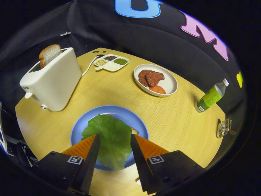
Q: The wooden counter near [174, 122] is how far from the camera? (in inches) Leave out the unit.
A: 10.8
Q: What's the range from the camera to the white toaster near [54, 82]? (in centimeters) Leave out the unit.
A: 16.9
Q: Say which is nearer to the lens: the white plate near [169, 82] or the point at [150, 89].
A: point at [150, 89]
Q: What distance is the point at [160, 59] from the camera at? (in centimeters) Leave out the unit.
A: 48.5
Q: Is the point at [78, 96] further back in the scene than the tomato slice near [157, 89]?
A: No
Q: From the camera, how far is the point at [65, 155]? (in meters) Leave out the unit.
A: 0.052
